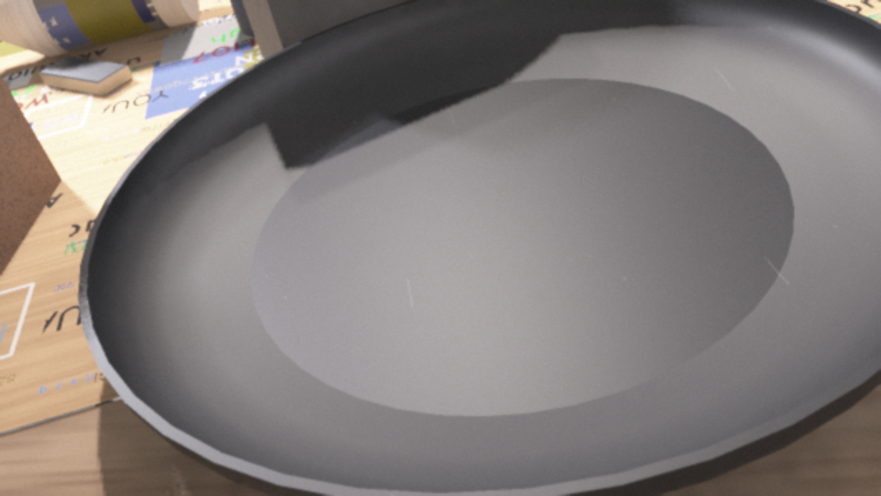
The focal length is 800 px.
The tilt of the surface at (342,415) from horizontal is 15°.
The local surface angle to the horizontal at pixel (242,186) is 18°.
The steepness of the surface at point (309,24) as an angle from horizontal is 90°.
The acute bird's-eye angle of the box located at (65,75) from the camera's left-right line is 33°.
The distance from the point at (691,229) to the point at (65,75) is 34.7 cm.
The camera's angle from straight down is 53°.
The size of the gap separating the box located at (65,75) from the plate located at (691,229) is 12.5 cm.
